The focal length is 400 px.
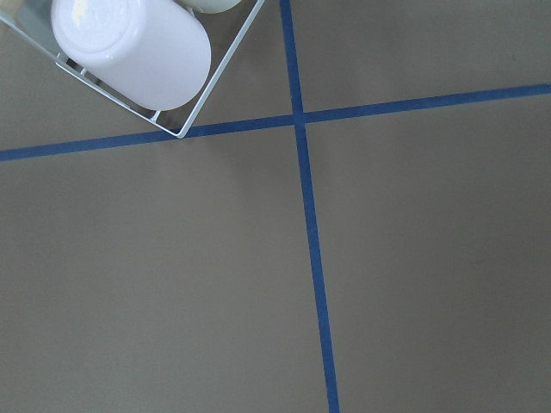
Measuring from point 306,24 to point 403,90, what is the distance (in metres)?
0.111

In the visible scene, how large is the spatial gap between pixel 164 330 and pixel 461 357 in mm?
282

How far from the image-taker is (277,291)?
14.94 inches

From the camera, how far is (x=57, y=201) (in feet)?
1.254

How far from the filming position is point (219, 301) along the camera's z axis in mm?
380

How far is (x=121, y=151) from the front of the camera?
15.03 inches

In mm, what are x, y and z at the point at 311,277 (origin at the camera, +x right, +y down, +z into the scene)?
(33, 65, 379)

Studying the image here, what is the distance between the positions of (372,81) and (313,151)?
8.6 centimetres

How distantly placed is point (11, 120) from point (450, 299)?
17.80 inches

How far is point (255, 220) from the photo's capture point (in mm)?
380

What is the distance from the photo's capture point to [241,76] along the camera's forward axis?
38.0 cm

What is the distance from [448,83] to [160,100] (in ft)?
0.874

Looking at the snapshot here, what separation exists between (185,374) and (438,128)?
0.334 metres

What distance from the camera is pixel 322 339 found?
37.9cm

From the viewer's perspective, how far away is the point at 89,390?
1.251 ft

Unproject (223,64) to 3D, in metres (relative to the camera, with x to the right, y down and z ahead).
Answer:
(-0.050, -0.136, 0.379)

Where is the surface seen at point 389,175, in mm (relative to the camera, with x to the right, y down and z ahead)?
(107, -32, 378)

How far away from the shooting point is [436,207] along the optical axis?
0.378 metres
